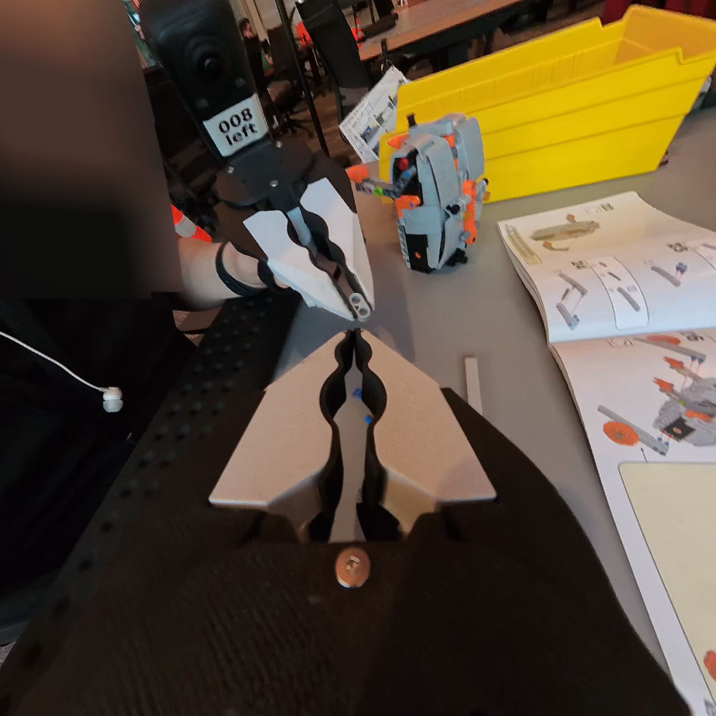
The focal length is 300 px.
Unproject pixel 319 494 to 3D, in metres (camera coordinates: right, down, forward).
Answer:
(-0.009, 0.032, 0.071)

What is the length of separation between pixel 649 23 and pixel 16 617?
807 millimetres

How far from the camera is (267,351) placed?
0.925 ft

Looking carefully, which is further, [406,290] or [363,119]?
[363,119]

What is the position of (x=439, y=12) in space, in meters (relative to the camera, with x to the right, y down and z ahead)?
(0.345, -1.465, 1.273)

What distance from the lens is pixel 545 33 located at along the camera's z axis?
3274mm

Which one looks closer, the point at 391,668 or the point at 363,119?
the point at 391,668

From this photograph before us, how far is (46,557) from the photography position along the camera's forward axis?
22.6 cm

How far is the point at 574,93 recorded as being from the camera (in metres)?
0.267

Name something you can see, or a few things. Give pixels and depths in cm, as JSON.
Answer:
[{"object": "thin white strip", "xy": [473, 383], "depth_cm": 20.8}, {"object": "yellow bin", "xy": [562, 116], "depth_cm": 28.3}, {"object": "grey table", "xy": [426, 310], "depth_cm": 27.8}]

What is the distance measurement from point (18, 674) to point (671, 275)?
45.3cm

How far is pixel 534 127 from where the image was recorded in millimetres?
292

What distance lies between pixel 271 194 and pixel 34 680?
0.302m

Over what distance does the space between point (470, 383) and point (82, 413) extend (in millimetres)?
296

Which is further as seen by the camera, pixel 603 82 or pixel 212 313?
pixel 212 313

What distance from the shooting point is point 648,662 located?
0.043m

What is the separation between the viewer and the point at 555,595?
4.7cm

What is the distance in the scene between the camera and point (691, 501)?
0.142 meters
